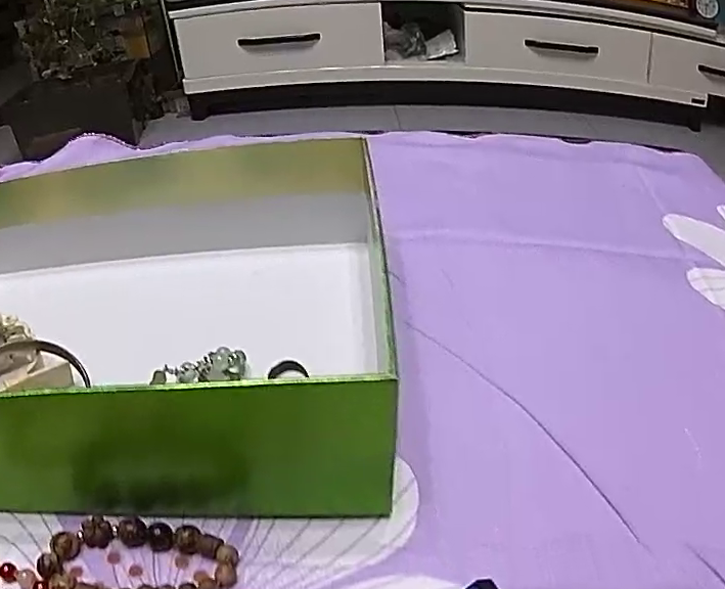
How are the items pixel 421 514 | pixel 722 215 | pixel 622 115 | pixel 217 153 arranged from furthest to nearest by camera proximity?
pixel 622 115 > pixel 722 215 > pixel 217 153 > pixel 421 514

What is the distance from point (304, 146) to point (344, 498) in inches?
8.24

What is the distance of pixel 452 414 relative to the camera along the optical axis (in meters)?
0.281

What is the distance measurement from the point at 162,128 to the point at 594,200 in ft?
5.454

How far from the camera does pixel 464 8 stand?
170.0cm

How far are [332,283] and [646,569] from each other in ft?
0.742

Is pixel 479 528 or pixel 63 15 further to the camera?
pixel 63 15

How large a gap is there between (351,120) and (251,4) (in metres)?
0.447

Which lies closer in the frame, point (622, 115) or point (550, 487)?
point (550, 487)

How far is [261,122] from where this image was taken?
1.833 meters

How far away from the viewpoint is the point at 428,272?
1.228ft

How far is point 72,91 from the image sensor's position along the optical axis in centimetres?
161.6

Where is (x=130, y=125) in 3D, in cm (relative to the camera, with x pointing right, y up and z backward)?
(-64.4, 51.4, -170.2)

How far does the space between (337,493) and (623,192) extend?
367 millimetres

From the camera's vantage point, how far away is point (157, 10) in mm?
1837

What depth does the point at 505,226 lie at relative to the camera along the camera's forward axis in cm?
42.0

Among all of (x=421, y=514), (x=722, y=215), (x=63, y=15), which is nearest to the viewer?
(x=421, y=514)

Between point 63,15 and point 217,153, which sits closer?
point 217,153

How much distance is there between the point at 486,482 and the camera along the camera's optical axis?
25.0 cm

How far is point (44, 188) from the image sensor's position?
0.358m

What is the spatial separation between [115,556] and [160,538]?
2.2 cm

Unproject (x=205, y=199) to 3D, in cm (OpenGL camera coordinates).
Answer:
(-9.3, 5.9, -37.3)

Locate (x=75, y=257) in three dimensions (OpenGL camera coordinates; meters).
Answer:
(-0.188, 0.030, -0.388)
